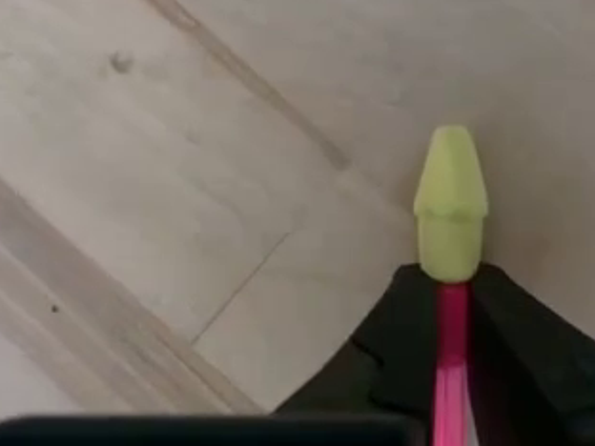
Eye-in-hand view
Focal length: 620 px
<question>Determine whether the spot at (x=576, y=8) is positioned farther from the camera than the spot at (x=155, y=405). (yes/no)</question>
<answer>No.</answer>
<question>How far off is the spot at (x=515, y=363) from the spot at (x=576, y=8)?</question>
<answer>Around 4.8 centimeters.</answer>
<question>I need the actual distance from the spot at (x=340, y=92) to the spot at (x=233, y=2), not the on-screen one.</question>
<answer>Around 1.9 centimeters.</answer>
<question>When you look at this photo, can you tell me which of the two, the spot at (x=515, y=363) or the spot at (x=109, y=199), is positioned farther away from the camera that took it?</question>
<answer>The spot at (x=109, y=199).</answer>
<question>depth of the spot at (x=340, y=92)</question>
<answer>Around 8.7 centimeters.</answer>
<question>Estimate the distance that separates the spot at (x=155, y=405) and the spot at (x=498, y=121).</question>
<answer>Around 7.0 centimeters.</answer>
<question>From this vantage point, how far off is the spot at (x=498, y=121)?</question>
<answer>Around 8.4 centimeters.</answer>
